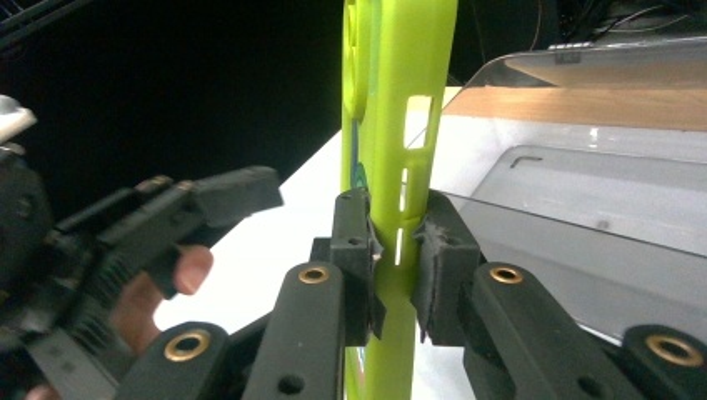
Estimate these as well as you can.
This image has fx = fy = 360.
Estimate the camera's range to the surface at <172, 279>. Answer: 7.1 in.
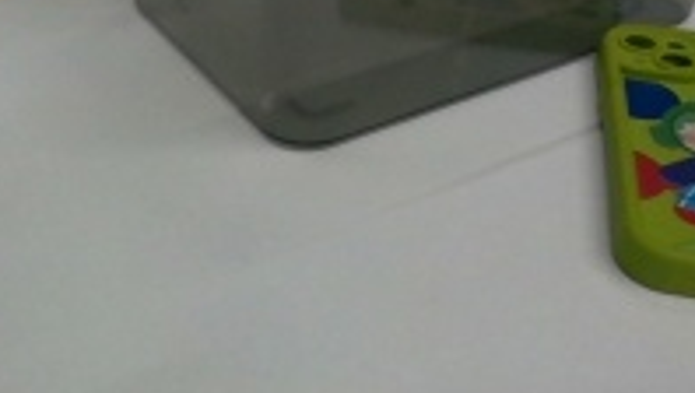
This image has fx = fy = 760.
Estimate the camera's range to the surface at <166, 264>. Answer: 9.3 in.
